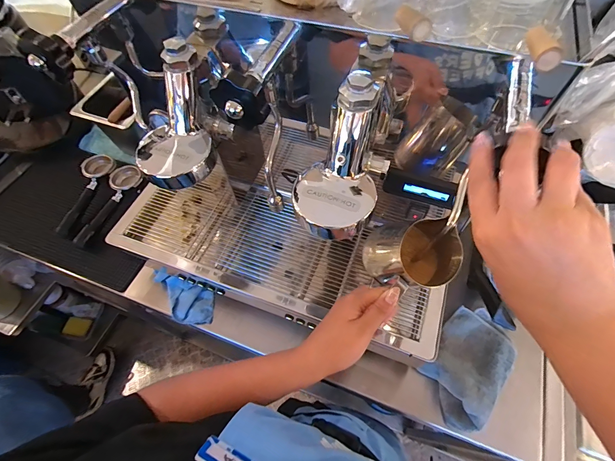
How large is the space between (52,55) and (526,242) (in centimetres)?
49.8

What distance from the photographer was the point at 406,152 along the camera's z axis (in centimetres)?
50.8

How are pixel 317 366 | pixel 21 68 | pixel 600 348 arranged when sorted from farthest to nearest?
1. pixel 21 68
2. pixel 317 366
3. pixel 600 348

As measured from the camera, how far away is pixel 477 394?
0.468m

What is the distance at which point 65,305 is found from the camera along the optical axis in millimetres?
1313

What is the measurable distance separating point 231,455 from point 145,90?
0.577 metres

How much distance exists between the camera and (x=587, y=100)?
0.347 metres

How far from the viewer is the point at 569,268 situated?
0.197 metres

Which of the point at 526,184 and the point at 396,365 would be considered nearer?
the point at 526,184

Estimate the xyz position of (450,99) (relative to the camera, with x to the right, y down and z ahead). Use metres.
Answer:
(0.214, -0.197, 0.471)

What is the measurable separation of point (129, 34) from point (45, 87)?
526 millimetres

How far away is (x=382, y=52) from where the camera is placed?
335 millimetres

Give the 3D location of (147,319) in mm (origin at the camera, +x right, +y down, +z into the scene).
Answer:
(-719, 404, 1419)

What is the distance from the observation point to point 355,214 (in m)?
0.338

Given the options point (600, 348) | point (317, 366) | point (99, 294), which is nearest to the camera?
point (600, 348)

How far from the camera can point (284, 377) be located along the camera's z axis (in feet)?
1.049

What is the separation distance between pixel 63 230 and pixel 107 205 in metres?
0.100

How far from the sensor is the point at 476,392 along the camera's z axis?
46.9 cm

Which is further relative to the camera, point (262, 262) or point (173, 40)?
point (262, 262)

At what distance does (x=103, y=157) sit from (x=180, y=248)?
1.188ft

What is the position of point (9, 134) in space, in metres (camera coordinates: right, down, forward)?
(-0.729, -0.236, 0.770)

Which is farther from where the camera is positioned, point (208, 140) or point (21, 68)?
point (21, 68)

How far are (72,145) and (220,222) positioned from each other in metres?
0.539
